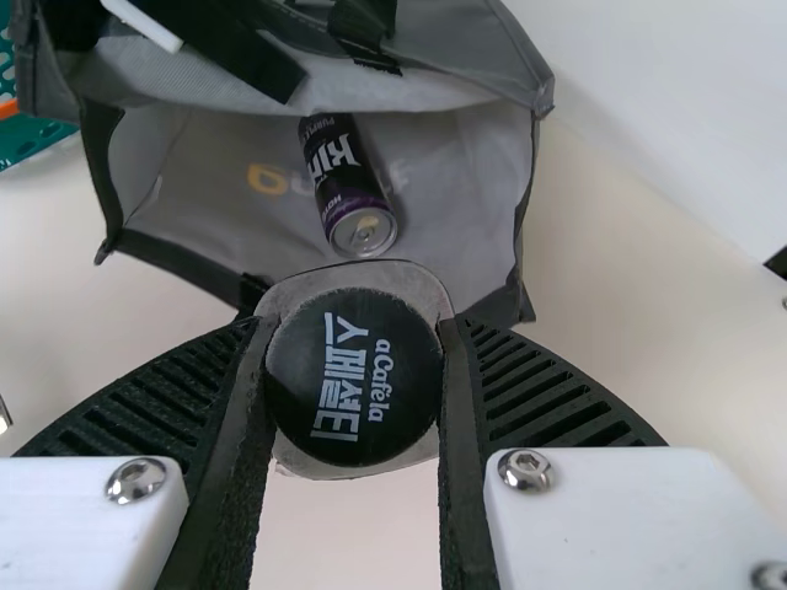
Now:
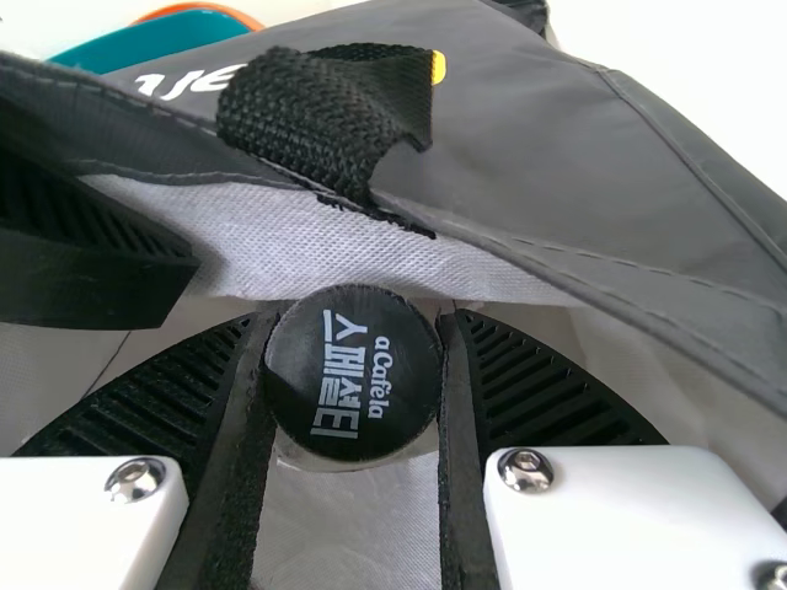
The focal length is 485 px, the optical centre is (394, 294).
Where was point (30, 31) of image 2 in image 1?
out of view
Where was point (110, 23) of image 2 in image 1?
out of view
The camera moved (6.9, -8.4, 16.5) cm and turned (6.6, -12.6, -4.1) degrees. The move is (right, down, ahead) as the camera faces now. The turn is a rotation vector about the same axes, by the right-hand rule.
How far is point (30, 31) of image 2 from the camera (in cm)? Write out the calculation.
In image 1: out of view, so can't triangulate
Depth by eye ~ 58.7 cm
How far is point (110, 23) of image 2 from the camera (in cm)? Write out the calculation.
In image 1: out of view, so can't triangulate
Depth by eye ~ 59.9 cm
